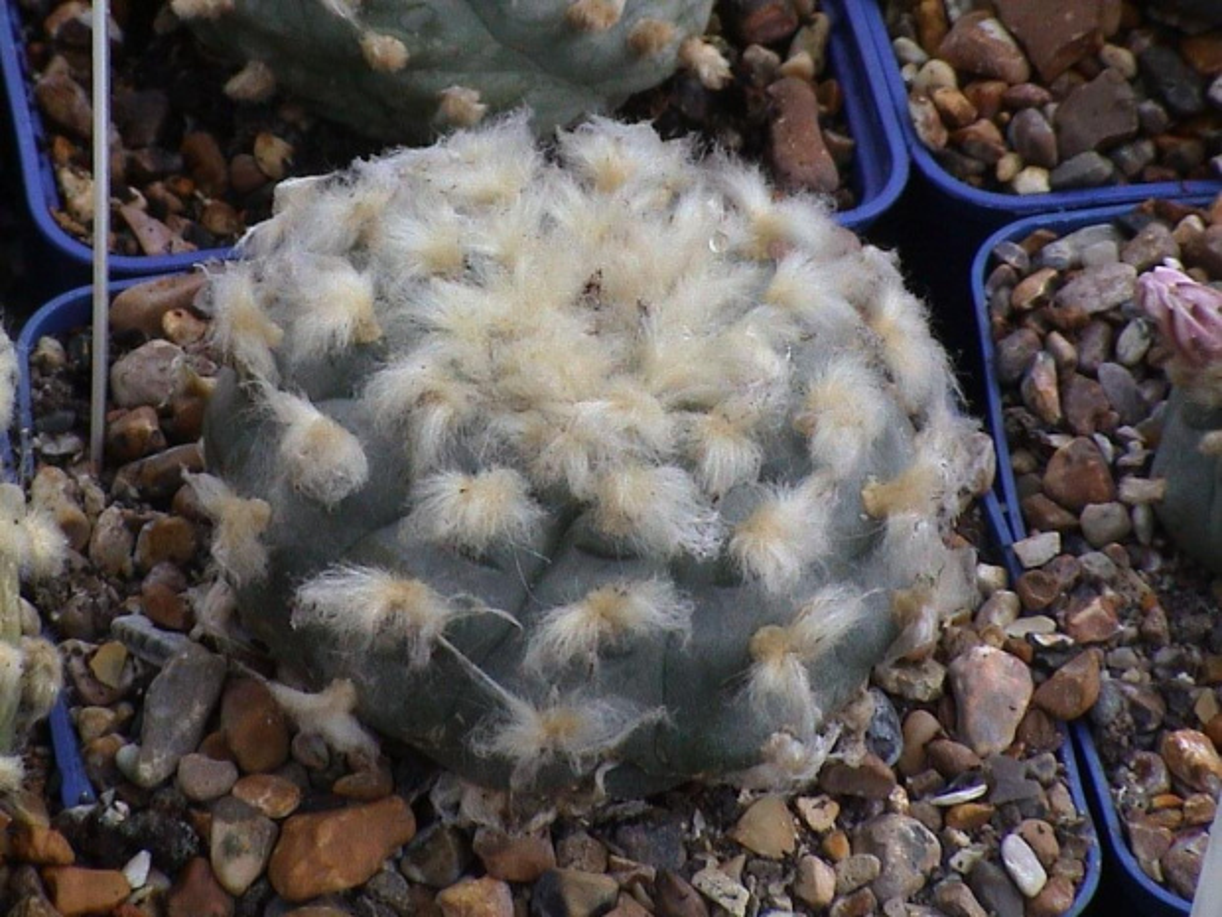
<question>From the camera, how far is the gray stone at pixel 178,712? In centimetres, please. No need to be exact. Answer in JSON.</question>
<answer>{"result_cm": 25}</answer>
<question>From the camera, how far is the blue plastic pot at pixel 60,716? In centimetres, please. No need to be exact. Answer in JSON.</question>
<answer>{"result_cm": 25}</answer>
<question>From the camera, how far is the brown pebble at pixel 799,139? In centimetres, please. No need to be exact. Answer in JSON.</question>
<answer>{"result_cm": 31}</answer>
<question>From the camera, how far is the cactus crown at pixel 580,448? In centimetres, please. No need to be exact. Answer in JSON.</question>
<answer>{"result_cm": 22}</answer>
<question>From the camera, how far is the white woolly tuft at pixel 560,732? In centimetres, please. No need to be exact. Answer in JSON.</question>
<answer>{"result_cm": 22}</answer>
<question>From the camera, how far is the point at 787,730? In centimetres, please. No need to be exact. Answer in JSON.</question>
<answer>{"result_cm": 23}</answer>
